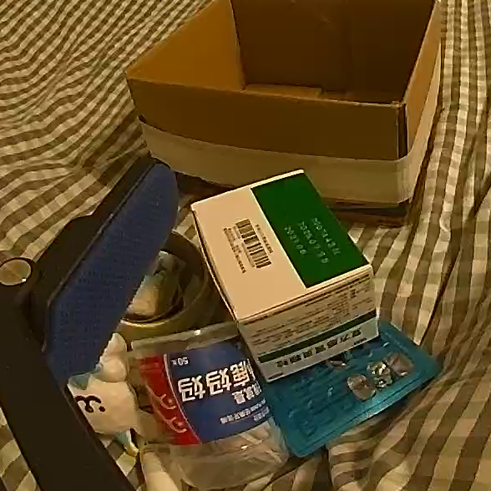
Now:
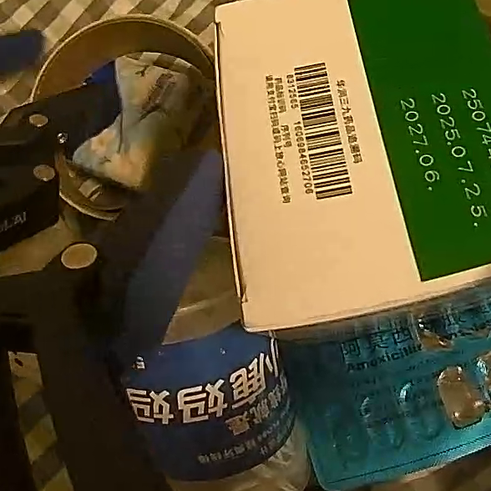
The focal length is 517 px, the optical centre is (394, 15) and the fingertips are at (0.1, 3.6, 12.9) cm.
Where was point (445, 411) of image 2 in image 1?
[354, 395]
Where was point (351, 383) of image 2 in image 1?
[299, 397]
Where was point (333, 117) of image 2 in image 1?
[257, 238]
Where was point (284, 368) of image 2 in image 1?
[259, 383]
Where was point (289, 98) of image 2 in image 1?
[236, 235]
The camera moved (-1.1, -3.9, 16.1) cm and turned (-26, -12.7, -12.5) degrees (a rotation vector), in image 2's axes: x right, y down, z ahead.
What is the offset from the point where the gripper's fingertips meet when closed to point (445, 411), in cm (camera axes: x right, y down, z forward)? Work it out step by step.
Same point in image 1: (354, 395)
Lens distortion: significant, but it mostly cancels in the depth
Without the rotation = (354, 395) rotated by (26, 12.7, 12.5) degrees = (423, 107)
Shift in y = 107 − 411 = -304 px
Pixels from centre = 107 − 15 = 92 px
Depth = (focal length × move down − pixels from centre × move ahead) ÷ shift = (517 × (-3.9) − 92 × 16.1) ÷ (-304) = (-2016.3 − 1481.2) ÷ (-304) = -3497.5 ÷ (-304) = 11.5 cm
Right of the camera ≈ 1.5 cm
Down from the camera ≈ 11.3 cm
From the fingertips = (right, down, depth) − fingertips = (1.5, 11.3, 11.5) − (0.1, 3.6, 12.9) = (1.4, 7.7, -1.4) cm
Would the fingertips close on that exact spot? no
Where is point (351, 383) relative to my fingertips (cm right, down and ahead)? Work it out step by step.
Same point in image 1: (299, 397)
Lens distortion: too large to triangulate
Estimated depth ≈ 13.3 cm
Right of the camera ≈ -1.4 cm
Down from the camera ≈ 11.7 cm
From the fingertips = (right, down, depth) − fingertips = (-1.4, 11.7, 13.3) − (0.1, 3.6, 12.9) = (-1.5, 8.1, 0.4) cm
Would the fingertips close on that exact spot? no
